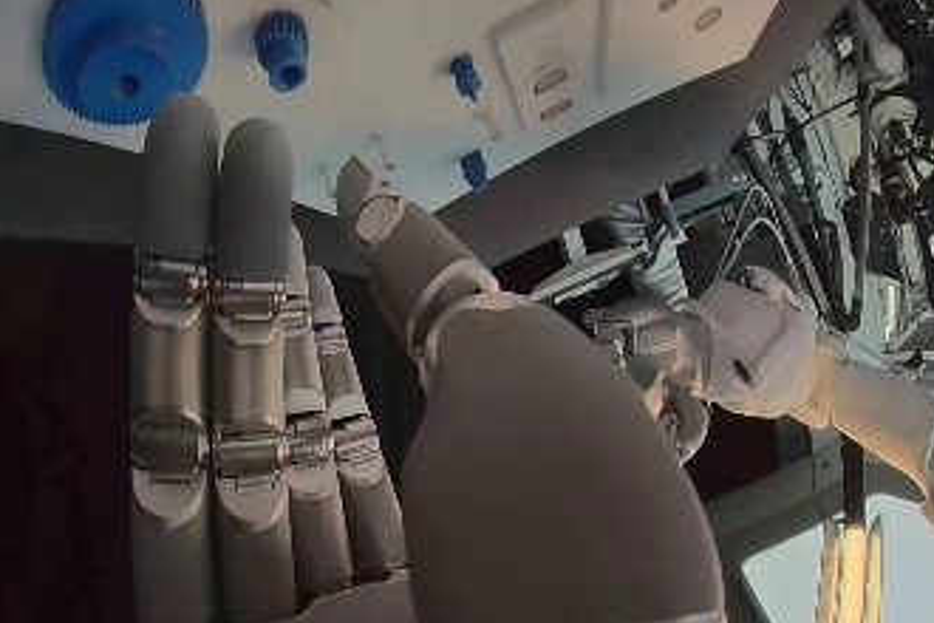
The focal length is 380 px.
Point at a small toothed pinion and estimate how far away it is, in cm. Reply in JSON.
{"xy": [278, 43], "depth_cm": 12.0}
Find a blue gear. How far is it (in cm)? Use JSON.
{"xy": [123, 38], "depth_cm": 7.9}
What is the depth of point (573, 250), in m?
1.527
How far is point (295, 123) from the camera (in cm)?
18.5
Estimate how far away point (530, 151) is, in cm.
31.5
